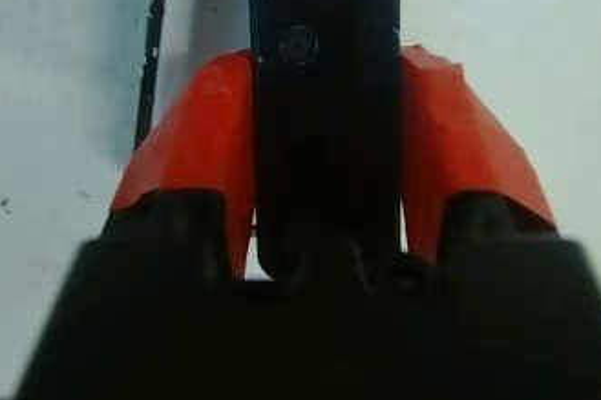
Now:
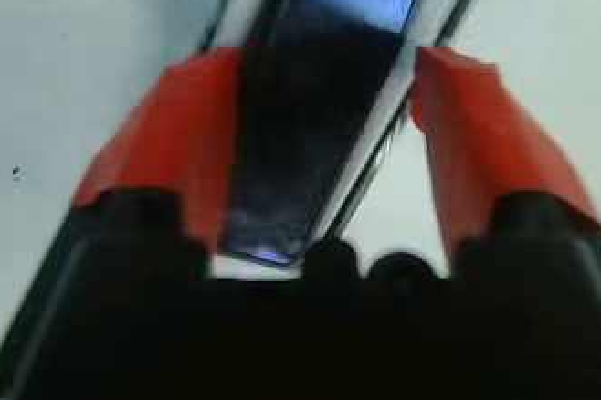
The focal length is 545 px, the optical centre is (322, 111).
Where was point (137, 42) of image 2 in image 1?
[92, 48]
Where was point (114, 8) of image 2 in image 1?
[62, 18]
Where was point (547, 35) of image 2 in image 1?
out of view
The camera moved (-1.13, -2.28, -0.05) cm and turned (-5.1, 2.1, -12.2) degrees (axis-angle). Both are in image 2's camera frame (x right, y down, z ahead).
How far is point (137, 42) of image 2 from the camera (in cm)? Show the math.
In image 1: (92, 48)
Lens distortion: small
With the camera's turn undone = (92, 48) rotated by (5.1, -2.1, 12.2) degrees = (88, -54)
Parallax in y = -54 − 42 = -96 px
Pixels from centre = -54 − 111 = -165 px
Depth = (focal length × move down − pixels from centre × move ahead) ÷ parallax = (545 × (-2.28) − (-165) × (-0.05)) ÷ (-96) = (-1242.6 − 8.25) ÷ (-96) = -1250.85 ÷ (-96) = 13.0 cm
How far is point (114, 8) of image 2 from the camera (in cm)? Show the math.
In image 1: (62, 18)
Lens distortion: small
With the camera's turn undone = (62, 18) rotated by (5.1, -2.1, 12.2) degrees = (63, -92)
Parallax in y = -92 − 8 = -100 px
Pixels from centre = -92 − 111 = -203 px
Depth = (focal length × move down − pixels from centre × move ahead) ÷ parallax = (545 × (-2.28) − (-203) × (-0.05)) ÷ (-100) = (-1242.6 − 10.15) ÷ (-100) = -1252.75 ÷ (-100) = 12.5 cm
